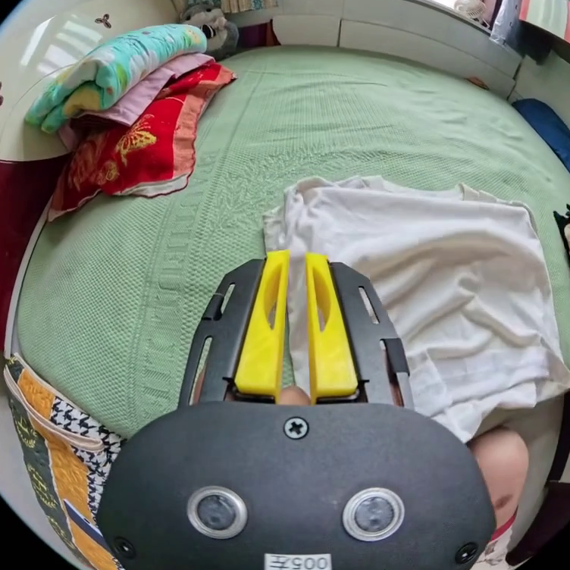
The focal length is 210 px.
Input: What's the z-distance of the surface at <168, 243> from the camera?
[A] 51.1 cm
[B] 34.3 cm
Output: [B]
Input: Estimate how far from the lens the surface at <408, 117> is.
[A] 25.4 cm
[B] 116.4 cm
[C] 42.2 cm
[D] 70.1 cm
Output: [C]
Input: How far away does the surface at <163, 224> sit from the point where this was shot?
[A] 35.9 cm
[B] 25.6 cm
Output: [A]
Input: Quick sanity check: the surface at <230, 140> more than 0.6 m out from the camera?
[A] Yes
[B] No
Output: [B]
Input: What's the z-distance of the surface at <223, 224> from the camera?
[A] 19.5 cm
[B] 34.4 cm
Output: [B]
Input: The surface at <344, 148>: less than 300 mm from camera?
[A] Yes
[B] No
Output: [B]
